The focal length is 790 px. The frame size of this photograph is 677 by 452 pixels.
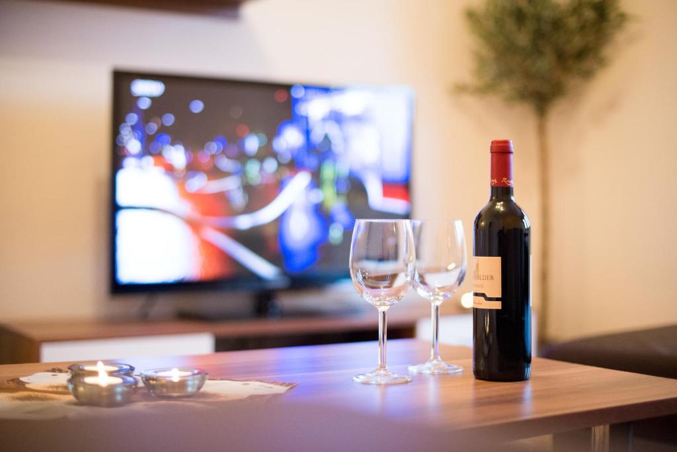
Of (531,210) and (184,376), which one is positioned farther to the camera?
(531,210)

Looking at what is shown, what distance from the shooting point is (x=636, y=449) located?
66.2 inches

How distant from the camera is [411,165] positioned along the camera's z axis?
12.2ft

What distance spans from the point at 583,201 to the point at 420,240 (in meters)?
3.25

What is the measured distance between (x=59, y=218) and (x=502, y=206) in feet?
8.00

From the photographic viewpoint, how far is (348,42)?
386cm

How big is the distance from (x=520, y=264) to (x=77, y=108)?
2500 mm

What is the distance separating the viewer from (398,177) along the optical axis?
3693 millimetres

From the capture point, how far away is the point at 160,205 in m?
3.11

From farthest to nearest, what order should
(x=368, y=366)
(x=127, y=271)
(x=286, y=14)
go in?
1. (x=286, y=14)
2. (x=127, y=271)
3. (x=368, y=366)

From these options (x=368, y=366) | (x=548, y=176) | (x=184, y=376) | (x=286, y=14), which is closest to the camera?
(x=184, y=376)

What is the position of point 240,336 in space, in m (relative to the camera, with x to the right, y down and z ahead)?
(-0.38, 0.42, 3.04)

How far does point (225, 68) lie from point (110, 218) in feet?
2.99

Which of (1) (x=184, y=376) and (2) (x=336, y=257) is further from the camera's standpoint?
(2) (x=336, y=257)

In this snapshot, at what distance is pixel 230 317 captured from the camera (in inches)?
126

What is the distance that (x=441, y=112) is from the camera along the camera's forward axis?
163 inches

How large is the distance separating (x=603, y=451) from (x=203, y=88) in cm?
250

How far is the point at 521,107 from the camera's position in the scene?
4.37m

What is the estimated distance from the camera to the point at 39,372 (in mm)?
1121

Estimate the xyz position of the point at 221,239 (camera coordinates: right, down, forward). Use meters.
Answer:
(-0.48, 0.06, 3.26)

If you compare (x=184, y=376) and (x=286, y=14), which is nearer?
(x=184, y=376)

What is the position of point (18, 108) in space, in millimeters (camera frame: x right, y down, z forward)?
(-1239, -453, 3068)

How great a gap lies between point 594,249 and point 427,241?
3213mm
